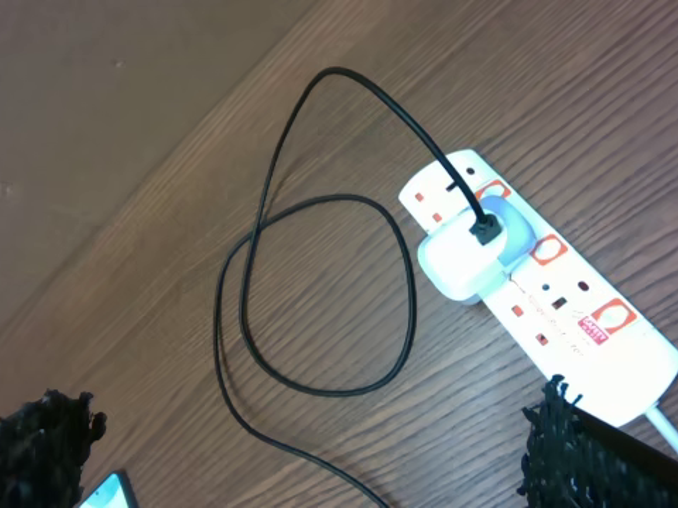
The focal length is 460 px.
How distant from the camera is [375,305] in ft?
1.225

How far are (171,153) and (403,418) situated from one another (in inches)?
15.66

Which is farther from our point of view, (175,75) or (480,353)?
(175,75)

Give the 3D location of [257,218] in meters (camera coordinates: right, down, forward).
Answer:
(-0.080, -0.035, 0.447)

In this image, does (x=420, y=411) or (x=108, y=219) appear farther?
(x=108, y=219)

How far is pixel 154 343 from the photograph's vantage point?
0.480m

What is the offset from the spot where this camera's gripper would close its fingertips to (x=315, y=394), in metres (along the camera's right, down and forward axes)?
(-0.014, 0.081, 0.283)

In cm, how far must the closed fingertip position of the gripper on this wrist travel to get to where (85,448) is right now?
4.7

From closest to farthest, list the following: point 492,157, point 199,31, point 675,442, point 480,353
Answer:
point 675,442 < point 480,353 < point 492,157 < point 199,31

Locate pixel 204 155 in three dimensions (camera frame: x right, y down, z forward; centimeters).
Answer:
(-15.3, -11.1, 50.9)

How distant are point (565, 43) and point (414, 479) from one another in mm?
339

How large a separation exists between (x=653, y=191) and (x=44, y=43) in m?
0.493

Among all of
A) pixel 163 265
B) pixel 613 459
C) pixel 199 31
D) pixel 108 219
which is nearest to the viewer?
pixel 613 459

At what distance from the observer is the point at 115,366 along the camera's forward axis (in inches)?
19.71

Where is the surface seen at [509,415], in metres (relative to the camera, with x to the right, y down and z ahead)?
(0.113, 0.108, 0.311)

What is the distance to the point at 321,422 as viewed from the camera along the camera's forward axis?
0.372 metres

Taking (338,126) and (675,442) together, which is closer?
(675,442)

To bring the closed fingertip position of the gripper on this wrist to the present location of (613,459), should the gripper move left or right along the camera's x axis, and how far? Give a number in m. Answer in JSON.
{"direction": "right", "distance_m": 0.048}

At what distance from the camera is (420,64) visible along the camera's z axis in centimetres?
40.4

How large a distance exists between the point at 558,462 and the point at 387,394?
27.2 centimetres

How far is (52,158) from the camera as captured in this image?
1.557 ft

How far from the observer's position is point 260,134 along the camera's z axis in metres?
0.476

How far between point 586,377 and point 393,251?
0.161 m

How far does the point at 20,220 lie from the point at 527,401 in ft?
1.814

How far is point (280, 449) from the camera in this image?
1.175 ft

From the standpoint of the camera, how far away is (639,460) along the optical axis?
0.070 metres

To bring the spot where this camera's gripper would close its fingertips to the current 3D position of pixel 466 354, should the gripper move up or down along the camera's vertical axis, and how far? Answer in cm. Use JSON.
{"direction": "down", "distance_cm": 3.8}
